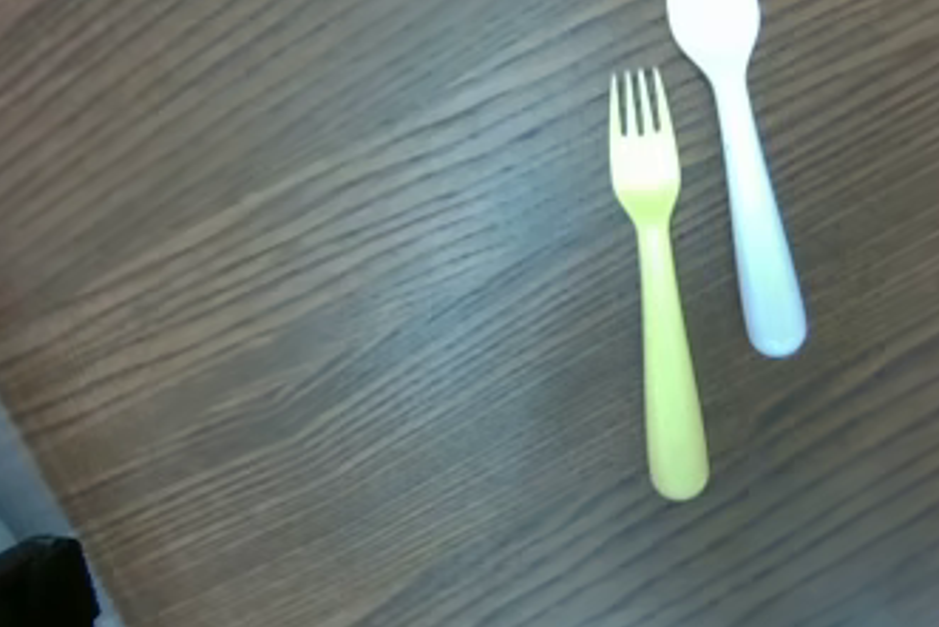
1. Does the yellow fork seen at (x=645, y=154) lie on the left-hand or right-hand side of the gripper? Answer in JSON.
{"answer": "right"}
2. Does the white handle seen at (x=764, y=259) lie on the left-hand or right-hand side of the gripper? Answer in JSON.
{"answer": "right"}
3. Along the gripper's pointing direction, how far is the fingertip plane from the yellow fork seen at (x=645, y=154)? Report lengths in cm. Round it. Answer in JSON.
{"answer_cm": 26}
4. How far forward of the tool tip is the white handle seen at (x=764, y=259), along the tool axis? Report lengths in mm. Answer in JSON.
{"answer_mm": 239}
